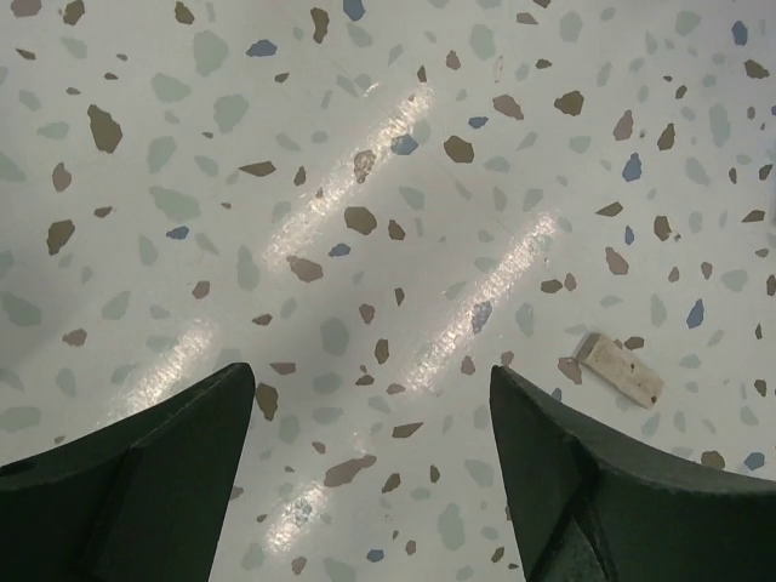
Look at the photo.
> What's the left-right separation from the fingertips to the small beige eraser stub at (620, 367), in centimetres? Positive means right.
14
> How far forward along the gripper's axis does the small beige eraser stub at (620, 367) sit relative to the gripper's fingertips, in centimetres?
7
